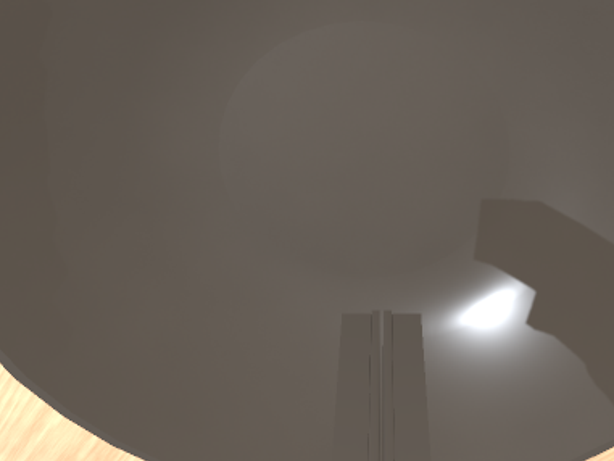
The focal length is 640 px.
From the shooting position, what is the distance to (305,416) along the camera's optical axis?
0.621 ft

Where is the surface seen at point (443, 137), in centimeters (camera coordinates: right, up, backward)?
(3.4, 2.3, -15.8)

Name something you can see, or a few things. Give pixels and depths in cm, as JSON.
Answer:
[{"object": "bowl", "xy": [358, 157], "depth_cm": 16.4}]

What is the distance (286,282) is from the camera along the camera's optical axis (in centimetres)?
18.9

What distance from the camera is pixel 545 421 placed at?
169mm

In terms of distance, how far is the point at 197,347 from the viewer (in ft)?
0.604

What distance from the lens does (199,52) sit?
0.150 metres

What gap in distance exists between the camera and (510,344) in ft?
0.584

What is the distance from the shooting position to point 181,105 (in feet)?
0.521

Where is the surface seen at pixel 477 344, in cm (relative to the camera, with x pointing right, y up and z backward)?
(5.0, -3.3, -18.3)

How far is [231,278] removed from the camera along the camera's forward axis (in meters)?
0.186
